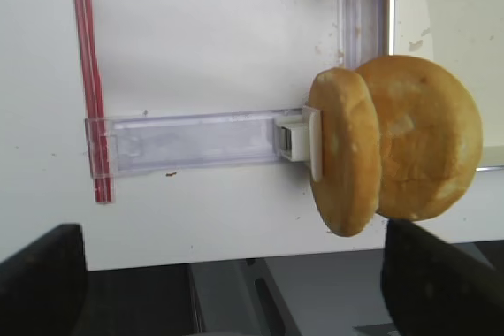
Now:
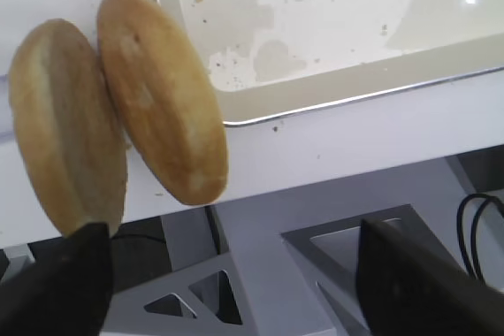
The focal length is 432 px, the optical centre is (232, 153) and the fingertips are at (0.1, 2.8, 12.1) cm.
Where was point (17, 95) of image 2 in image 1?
[351, 101]
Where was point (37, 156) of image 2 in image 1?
[367, 145]
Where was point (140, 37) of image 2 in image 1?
[427, 79]
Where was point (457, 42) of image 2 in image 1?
out of view
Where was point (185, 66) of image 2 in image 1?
[464, 100]
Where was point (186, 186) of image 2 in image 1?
[430, 194]
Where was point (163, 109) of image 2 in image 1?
[430, 131]
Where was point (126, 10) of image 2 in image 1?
[411, 64]
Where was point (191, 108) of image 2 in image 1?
[466, 128]
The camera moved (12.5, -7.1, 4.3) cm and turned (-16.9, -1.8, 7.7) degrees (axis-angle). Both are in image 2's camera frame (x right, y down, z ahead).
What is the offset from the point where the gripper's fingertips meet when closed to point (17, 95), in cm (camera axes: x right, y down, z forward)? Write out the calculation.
Same point in image 1: (351, 101)
Lens distortion: small
With the camera's turn undone = (351, 101) rotated by (16.9, 1.8, -7.7) degrees = (359, -57)
Shift in x = 359 - 17 = 342 px
Pixels from centre = 359 - 232 = 127 px
Depth = (focal length × move right - pixels from centre × move ahead) / shift = (432 × 12.5 - 127 × 4.3) / 342 = (5400 - 546.1) / 342 = 4853.9 / 342 = 14.2 cm
Right of the camera = (x - centre x) × depth / focal length = (17 - 232) × 14.2 / 432 = -7.1 cm
Down from the camera = (y - centre y) × depth / focal length = (95 - 153) × 14.2 / 432 = -1.9 cm
Offset = (right, down, depth) - fingertips = (-7.1, -1.9, 14.2) - (0.1, 2.8, 12.1) = (-7.2, -4.7, 2.1) cm
Is that point where the fingertips would close? no
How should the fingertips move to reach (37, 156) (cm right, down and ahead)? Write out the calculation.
Same point in image 1: (367, 145)
Lens distortion: small
With the camera's turn undone = (367, 145) rotated by (16.9, 1.8, -7.7) degrees = (379, -8)
Shift in x = 379 - 37 = 342 px
Pixels from centre = 379 - 232 = 147 px
Depth = (focal length × move right - pixels from centre × move ahead) / shift = (432 × 12.5 - 147 × 4.3) / 342 = (5400 - 632.1) / 342 = 4767.9 / 342 = 13.9 cm
Right of the camera = (x - centre x) × depth / focal length = (37 - 232) × 13.9 / 432 = -6.3 cm
Down from the camera = (y - centre y) × depth / focal length = (156 - 153) × 13.9 / 432 = 0.1 cm
Offset = (right, down, depth) - fingertips = (-6.3, 0.1, 13.9) - (0.1, 2.8, 12.1) = (-6.4, -2.7, 1.8) cm
Is that point where the fingertips would close? no
